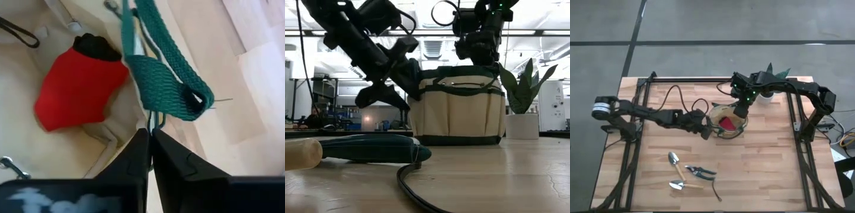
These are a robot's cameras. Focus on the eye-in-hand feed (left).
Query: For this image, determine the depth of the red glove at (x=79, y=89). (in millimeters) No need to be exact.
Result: 188 mm
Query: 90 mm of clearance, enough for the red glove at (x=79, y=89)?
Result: Yes
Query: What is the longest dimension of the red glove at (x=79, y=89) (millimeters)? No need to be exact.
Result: 103 mm
